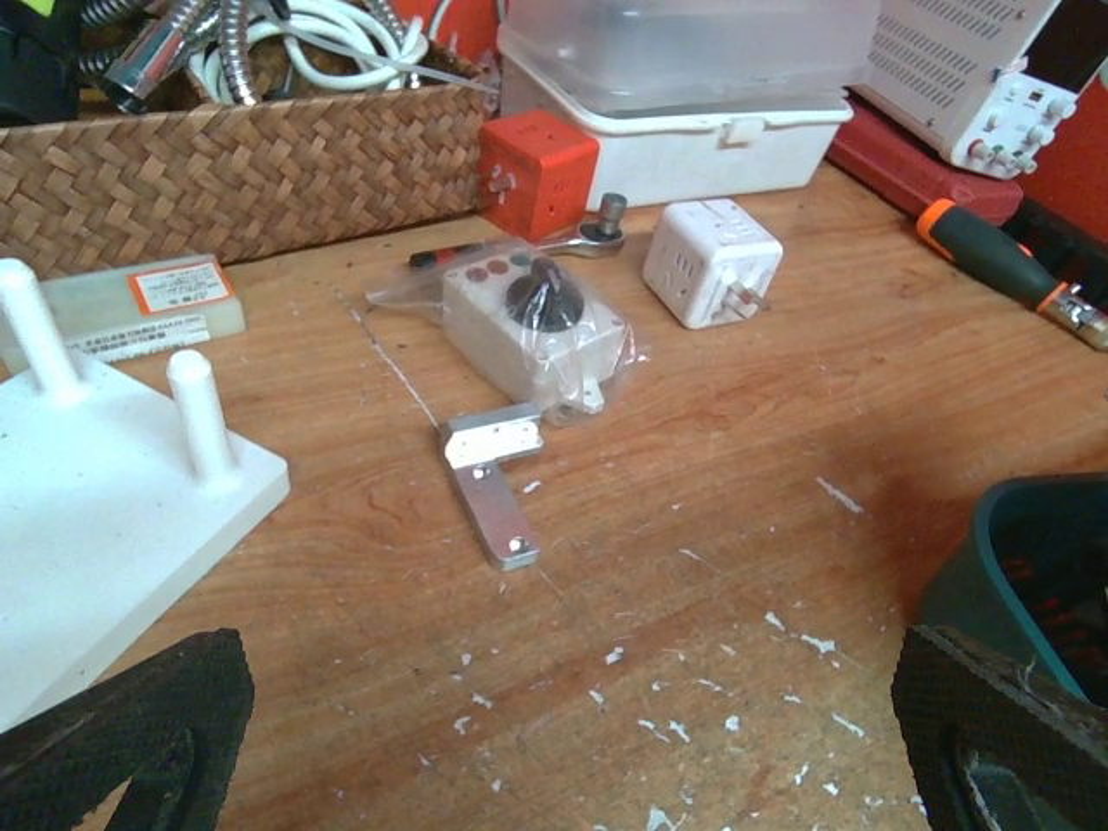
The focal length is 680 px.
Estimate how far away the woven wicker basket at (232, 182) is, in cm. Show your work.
Real size ≈ 7.7 cm
Edges: (236, 109), (249, 259)
Size in the image = √((249 - 236)² + (259 - 109)²) = 151 px
Depth = focal length × real size / size in the image = 680 × 7.7 / 151 = 34.7 cm
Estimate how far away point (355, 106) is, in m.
0.348
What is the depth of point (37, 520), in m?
0.235
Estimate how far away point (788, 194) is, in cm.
58.3
